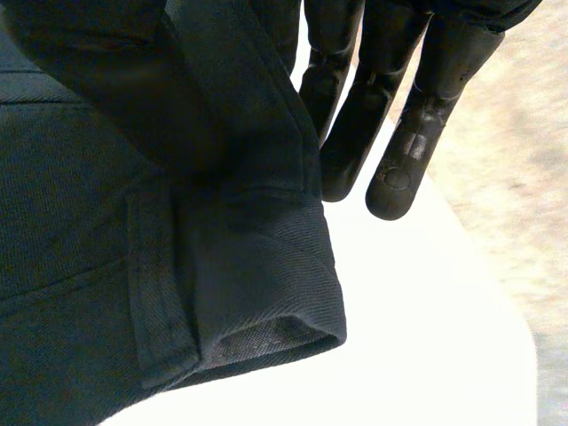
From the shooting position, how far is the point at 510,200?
541 millimetres

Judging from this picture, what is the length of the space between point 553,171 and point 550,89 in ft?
0.380

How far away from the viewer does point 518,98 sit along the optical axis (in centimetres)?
49.6

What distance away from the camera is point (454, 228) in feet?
1.846

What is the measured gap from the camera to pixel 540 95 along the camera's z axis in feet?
1.579

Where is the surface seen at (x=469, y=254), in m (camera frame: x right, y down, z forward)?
(0.300, 0.070, 0.554)

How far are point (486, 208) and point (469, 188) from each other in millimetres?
42

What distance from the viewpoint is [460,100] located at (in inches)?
21.18

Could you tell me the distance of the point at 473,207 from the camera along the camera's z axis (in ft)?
1.886

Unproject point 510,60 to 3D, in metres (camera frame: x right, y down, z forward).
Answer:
(0.324, -0.210, 0.488)

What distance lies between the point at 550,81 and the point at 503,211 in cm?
19.6

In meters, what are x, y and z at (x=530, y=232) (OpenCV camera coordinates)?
(0.389, 0.034, 0.540)

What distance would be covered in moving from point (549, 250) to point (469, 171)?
0.169 metres

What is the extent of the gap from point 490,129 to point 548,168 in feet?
0.319

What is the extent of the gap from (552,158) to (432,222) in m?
0.186

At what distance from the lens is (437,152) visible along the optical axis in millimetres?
580

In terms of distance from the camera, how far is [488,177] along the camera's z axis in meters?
0.549

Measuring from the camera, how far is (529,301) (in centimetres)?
57.1
